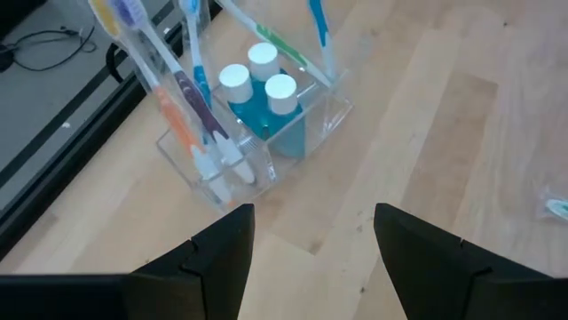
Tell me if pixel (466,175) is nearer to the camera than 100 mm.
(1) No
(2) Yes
1
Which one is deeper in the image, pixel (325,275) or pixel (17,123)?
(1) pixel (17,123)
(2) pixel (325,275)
1
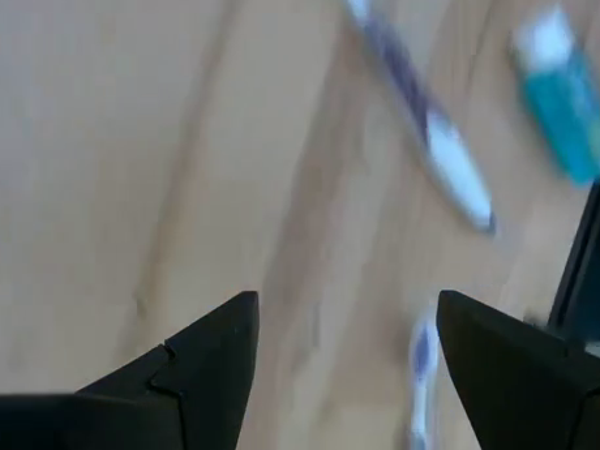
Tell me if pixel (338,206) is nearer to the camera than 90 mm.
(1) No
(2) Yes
1
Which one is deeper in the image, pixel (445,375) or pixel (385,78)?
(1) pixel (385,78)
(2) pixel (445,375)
2
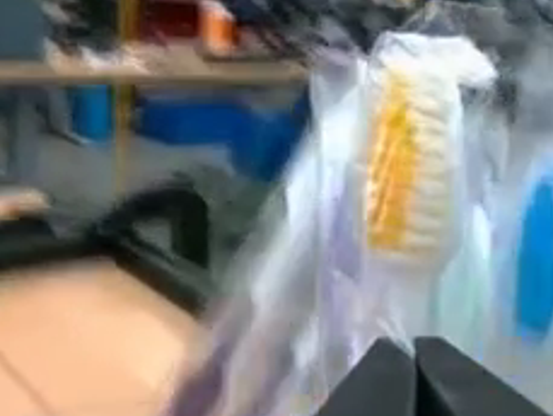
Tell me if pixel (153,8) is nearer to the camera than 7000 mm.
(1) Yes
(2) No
1
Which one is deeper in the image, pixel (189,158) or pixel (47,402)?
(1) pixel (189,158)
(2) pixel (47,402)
1
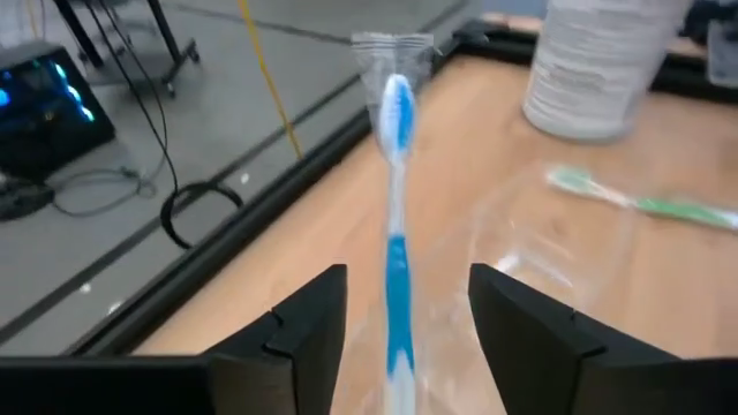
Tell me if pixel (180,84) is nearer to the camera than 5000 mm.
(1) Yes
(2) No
1
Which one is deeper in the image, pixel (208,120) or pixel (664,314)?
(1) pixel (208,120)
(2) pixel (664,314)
1
